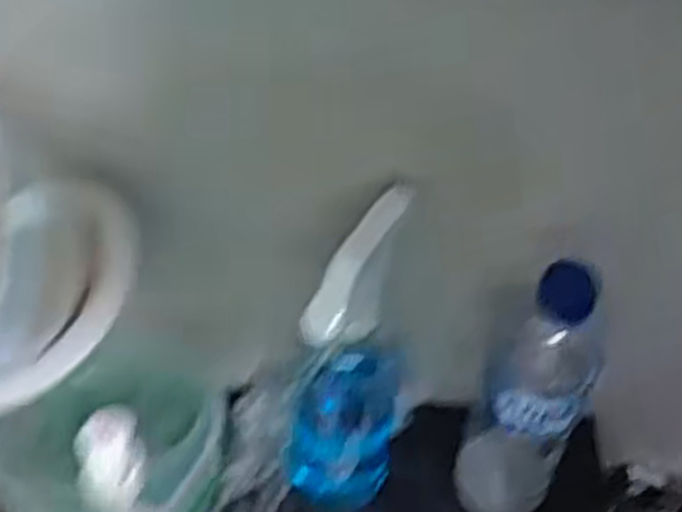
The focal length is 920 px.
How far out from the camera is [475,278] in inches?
22.13

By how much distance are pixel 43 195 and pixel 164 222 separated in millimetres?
193

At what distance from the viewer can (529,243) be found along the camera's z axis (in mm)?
546

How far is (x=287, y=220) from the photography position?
567mm

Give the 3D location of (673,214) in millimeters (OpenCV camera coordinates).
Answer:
(204, -25, 547)

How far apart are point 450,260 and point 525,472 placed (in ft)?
0.52

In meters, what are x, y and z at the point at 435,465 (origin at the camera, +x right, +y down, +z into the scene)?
(0.075, 0.166, 0.730)

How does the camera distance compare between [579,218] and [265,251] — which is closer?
[579,218]

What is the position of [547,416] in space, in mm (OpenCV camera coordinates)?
(118, 92, 522)

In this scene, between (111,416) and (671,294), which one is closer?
(111,416)

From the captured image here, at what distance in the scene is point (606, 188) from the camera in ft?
1.71

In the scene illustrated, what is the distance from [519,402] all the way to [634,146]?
15.8 centimetres

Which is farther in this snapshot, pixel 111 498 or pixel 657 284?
pixel 657 284

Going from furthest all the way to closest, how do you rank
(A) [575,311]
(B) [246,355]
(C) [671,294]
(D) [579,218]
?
(B) [246,355], (C) [671,294], (D) [579,218], (A) [575,311]

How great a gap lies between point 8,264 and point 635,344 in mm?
407

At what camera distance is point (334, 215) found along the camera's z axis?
566 mm

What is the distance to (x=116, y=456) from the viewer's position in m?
0.52

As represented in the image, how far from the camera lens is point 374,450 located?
2.050ft

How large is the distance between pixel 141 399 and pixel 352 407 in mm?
154

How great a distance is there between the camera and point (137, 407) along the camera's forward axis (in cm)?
66.0

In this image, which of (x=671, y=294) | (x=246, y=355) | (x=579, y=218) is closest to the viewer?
(x=579, y=218)

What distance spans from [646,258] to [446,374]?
0.517ft

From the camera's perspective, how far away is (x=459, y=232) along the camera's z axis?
525 millimetres
